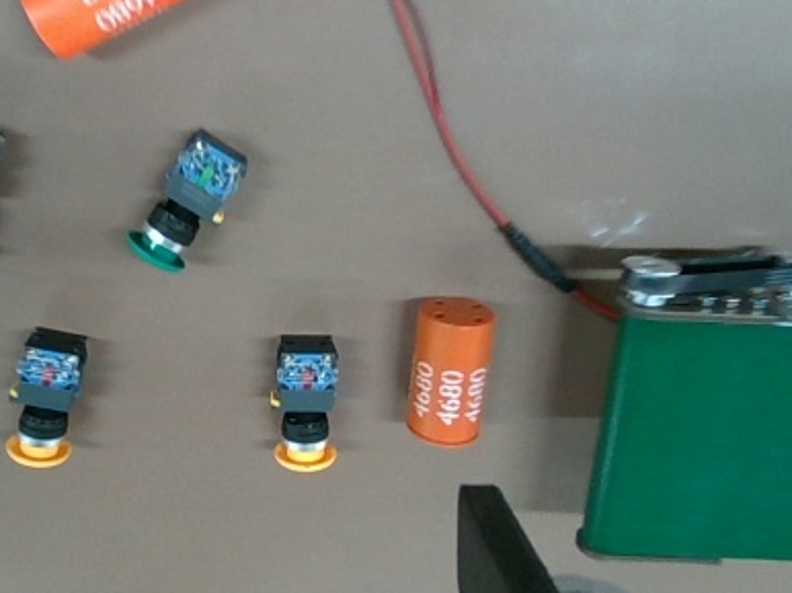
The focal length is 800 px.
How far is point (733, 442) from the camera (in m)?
0.45
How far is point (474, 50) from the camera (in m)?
0.45
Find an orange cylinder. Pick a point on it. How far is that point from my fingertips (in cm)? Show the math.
Where the fingertips would meet: at (229, 504), depth ≈ 16.4 cm
Orange cylinder: at (458, 327), depth ≈ 45.2 cm
Ahead = object depth - fingertip depth = 45.2 - 16.4 = 28.8 cm
Right of the fingertips ≈ 11.2 cm
Down from the fingertips ≈ 0.8 cm
Total distance = √(ahead² + right² + down²) = √(28.8² + 11.2² + 0.8²) = 30.9 cm
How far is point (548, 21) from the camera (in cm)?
44.9
